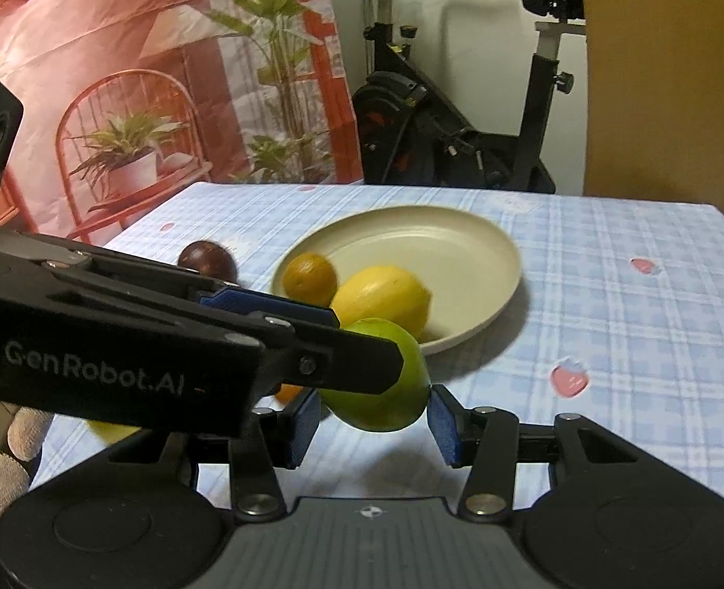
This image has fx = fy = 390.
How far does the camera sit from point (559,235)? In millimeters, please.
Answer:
335 mm
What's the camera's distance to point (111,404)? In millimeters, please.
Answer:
57 mm
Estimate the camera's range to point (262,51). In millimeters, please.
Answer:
925 mm
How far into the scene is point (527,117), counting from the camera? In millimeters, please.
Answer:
829 mm
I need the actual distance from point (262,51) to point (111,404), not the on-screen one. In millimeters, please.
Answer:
1152 mm
